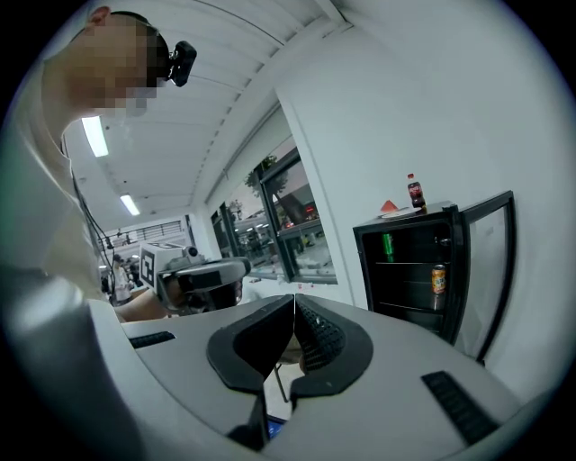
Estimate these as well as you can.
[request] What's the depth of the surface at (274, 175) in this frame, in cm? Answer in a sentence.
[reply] Relative to the camera, the surface at (274, 175) sits at a depth of 166.3 cm.
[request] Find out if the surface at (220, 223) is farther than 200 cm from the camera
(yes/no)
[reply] Yes.
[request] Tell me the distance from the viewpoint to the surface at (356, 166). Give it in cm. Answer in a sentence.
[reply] Relative to the camera, the surface at (356, 166) sits at a depth of 73.9 cm.
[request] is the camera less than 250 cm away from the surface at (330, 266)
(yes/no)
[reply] Yes.
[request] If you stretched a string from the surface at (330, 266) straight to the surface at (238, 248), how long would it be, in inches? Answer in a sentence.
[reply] The surface at (330, 266) and the surface at (238, 248) are 81.8 in apart.
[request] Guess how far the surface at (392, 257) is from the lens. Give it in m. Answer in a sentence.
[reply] In camera coordinates, the surface at (392, 257) has a depth of 0.544 m.
